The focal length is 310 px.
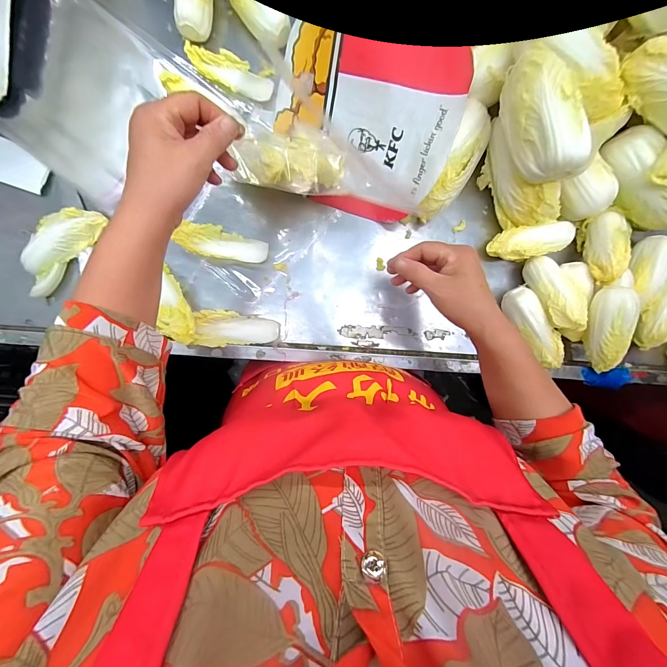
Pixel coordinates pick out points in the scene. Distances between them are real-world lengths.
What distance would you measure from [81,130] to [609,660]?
0.769m

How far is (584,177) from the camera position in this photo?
40.9cm

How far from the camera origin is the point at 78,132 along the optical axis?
487mm

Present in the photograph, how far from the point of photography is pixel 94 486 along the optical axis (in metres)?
0.211

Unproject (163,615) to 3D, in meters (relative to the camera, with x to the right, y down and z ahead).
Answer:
(-0.075, 0.124, 0.137)

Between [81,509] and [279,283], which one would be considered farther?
[279,283]

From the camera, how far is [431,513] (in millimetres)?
177

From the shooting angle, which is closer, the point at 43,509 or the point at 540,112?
the point at 43,509

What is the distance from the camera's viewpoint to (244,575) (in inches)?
5.99

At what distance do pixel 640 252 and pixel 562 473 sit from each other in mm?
395

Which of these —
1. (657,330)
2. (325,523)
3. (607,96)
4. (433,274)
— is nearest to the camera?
(325,523)

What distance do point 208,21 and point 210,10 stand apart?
0.046 feet

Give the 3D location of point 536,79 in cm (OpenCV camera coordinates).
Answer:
(21.8, -27.4, 33.7)

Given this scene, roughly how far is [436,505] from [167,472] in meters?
0.175

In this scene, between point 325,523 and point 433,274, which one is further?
point 433,274

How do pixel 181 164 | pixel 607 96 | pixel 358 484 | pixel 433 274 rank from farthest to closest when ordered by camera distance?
pixel 607 96 > pixel 433 274 > pixel 181 164 > pixel 358 484

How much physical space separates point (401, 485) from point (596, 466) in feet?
0.701

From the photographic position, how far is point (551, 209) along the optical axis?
16.41 inches

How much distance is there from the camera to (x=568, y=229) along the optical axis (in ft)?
1.456

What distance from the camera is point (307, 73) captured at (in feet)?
1.423

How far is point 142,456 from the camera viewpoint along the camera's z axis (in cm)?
26.6

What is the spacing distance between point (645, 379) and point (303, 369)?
0.504 metres

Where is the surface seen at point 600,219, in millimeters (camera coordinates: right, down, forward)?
(376, -160, 440)
